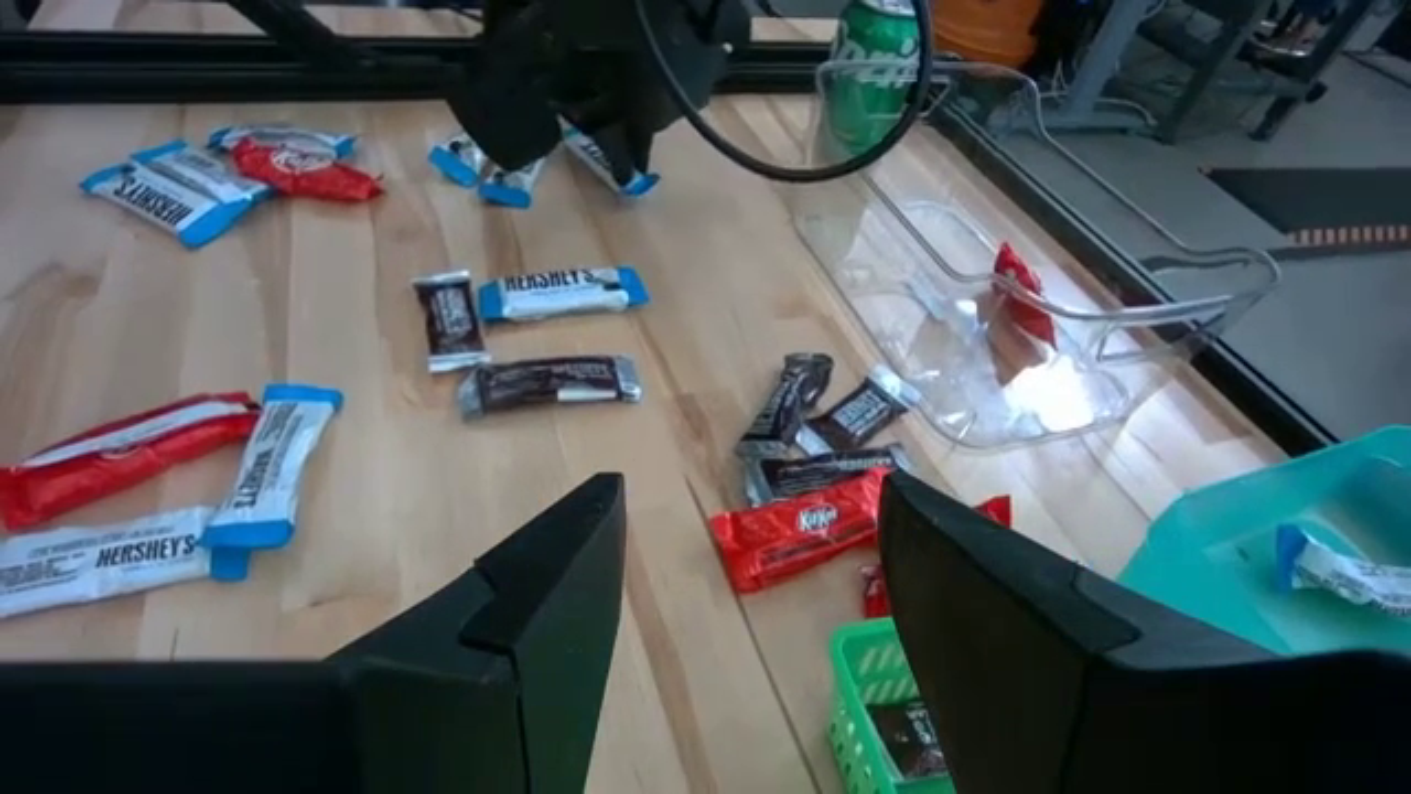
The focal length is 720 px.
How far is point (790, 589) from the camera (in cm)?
31.4
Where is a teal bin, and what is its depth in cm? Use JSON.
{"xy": [1334, 492], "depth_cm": 38.0}
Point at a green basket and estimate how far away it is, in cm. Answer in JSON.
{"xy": [869, 658], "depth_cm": 25.4}
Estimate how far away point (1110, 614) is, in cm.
6.6
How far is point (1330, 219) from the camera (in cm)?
266.8
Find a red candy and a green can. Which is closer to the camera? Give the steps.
Red candy: pixel (300, 173), depth ≈ 44.6 cm
Green can: pixel (878, 36), depth ≈ 51.1 cm
Depths: 44.6 < 51.1
Answer: red candy
